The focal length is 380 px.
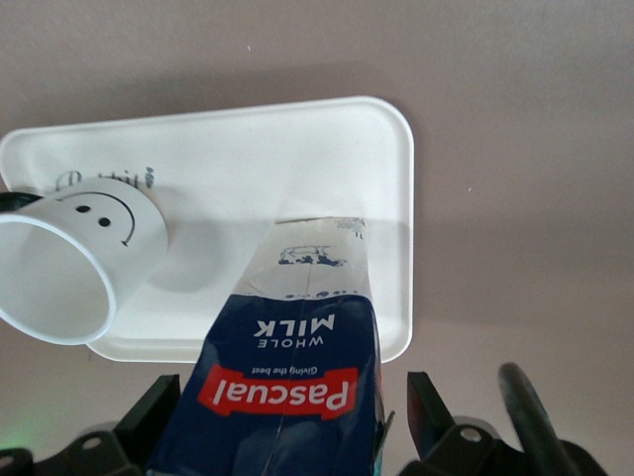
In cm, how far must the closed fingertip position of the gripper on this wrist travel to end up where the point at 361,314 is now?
4.0

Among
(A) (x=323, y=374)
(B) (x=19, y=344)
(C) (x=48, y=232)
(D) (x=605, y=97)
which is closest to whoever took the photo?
(A) (x=323, y=374)

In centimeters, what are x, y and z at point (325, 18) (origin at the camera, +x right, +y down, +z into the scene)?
(0.4, -13.4, 23.0)

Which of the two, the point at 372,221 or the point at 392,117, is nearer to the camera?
the point at 392,117

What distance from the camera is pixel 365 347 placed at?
150 millimetres

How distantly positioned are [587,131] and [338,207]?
16.8cm

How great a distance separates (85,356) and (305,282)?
0.318 meters

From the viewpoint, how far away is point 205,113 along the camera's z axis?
0.259 meters

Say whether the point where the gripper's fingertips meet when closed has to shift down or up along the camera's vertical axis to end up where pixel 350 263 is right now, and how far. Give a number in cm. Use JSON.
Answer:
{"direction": "up", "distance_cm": 4.6}

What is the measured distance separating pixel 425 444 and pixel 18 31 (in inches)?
13.30

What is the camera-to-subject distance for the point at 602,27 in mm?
217

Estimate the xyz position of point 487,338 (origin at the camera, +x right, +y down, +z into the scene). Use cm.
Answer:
(14.3, 8.4, 32.4)

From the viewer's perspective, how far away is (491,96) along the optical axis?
0.239 metres

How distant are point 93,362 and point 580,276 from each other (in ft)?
1.492

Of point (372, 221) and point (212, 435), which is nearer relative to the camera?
point (212, 435)

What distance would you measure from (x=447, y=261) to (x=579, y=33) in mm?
164

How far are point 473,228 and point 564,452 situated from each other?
0.205 m

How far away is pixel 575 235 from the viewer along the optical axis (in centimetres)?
27.4

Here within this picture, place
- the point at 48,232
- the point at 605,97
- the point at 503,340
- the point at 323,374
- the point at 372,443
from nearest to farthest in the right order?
the point at 372,443 < the point at 323,374 < the point at 605,97 < the point at 48,232 < the point at 503,340

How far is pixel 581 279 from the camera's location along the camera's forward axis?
11.38 inches

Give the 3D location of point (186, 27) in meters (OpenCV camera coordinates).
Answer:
(-0.084, -0.135, 0.241)

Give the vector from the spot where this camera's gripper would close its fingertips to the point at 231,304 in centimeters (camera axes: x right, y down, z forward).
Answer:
(-3.1, -2.8, 2.0)

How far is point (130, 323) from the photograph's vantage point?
35.9 centimetres

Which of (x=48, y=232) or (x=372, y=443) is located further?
(x=48, y=232)

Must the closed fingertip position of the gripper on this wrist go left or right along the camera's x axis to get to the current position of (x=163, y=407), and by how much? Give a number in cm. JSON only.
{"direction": "left", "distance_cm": 4.3}

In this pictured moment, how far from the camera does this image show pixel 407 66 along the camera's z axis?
237 mm

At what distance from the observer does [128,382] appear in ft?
1.314
